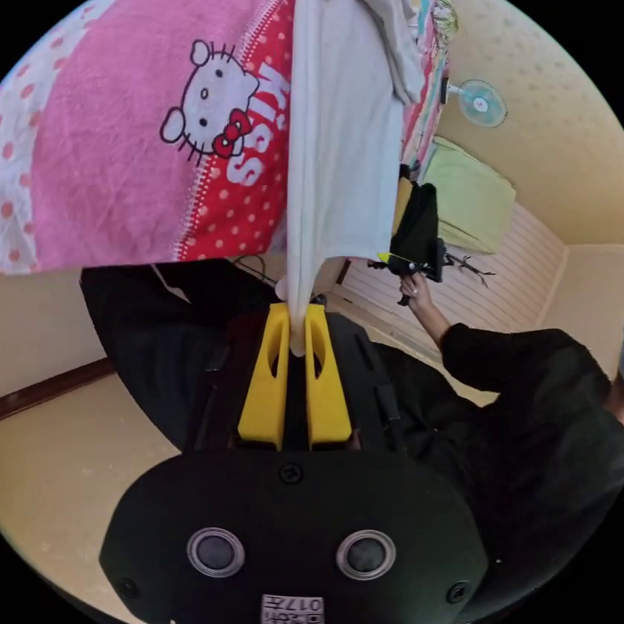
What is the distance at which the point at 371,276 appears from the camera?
2.68 metres

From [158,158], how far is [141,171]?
0.49 inches

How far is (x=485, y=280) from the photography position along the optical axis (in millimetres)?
1951

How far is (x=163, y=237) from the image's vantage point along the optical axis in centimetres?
12.2

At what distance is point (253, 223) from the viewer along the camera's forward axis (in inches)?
7.55

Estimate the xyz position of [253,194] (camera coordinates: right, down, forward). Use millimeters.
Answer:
(-52, -106, 164)

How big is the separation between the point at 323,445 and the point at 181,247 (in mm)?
167

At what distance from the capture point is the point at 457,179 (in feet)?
5.02

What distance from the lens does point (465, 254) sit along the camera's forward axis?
1952 mm

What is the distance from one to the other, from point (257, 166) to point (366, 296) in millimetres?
2756

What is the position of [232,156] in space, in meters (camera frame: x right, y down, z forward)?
(-0.058, -0.115, 0.120)

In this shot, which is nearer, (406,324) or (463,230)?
(463,230)

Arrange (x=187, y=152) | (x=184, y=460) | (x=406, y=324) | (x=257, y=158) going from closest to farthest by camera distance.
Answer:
(x=184, y=460) → (x=187, y=152) → (x=257, y=158) → (x=406, y=324)

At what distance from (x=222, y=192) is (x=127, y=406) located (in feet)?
2.60

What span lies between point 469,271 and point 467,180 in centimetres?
101.2

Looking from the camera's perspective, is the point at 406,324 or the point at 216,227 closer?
the point at 216,227

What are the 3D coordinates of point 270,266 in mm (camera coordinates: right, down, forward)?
(-265, -291, 1298)

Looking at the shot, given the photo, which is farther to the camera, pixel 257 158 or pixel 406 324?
pixel 406 324

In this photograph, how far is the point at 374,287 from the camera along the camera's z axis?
2700 mm

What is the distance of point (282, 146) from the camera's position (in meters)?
0.15

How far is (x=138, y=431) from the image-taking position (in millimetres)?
452

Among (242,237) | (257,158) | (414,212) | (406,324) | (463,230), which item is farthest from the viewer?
(406,324)

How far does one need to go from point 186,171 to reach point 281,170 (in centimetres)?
10.1
